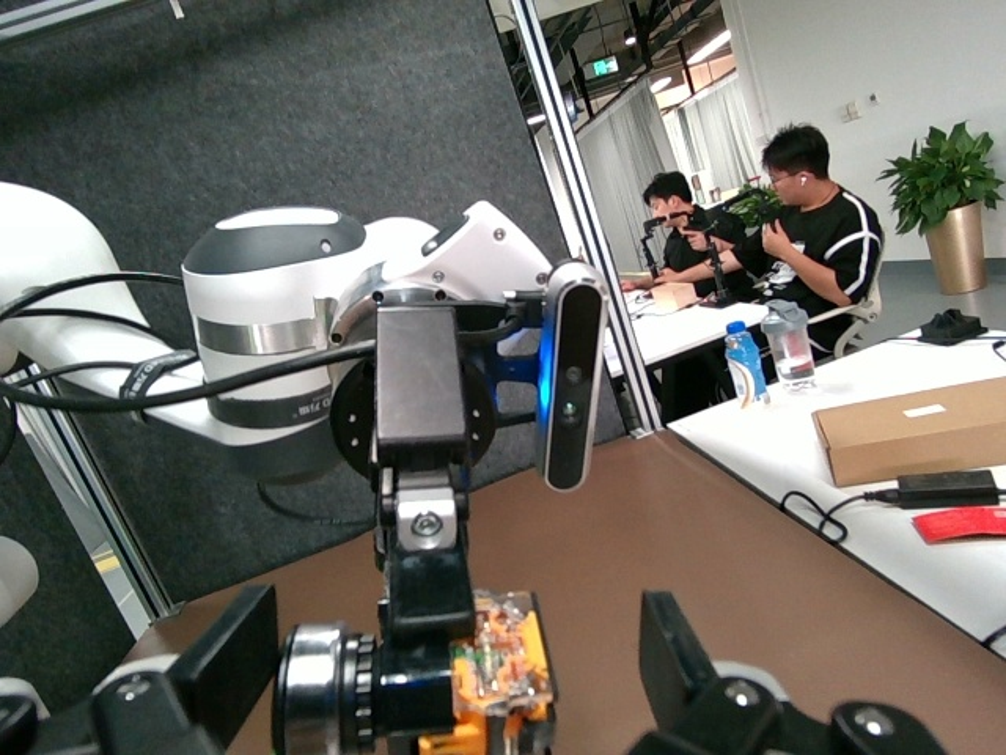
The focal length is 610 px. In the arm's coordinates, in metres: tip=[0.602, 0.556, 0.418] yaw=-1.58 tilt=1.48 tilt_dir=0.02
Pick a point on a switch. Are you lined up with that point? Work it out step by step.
Switch: at (499, 670)
Where the gripper would land if lowered straight down: (470, 609)
Error right in the picture ~ 0.003 m
Error up in the picture ~ -0.009 m
Picture right, in the arm's axes = (cos(yaw), sin(yaw)) = (cos(-1.58), sin(-1.58)) = (-0.009, -1.000)
Picture up, in the arm's axes = (-sin(yaw), cos(yaw)) = (1.000, -0.009)
Move = error right * picture right + error up * picture up = 0.003 * (-0.009, -1.000) + (-0.009) * (1.000, -0.009) = (-0.009, -0.003) m
Target = tip + move = (0.602, 0.556) + (-0.009, -0.003) = (0.593, 0.553) m
Length of the move = sqrt((-0.009)**2 + (-0.003)**2) = 0.009 m
Lined up (within 0.02 m)? 0.009 < 0.02, so yes
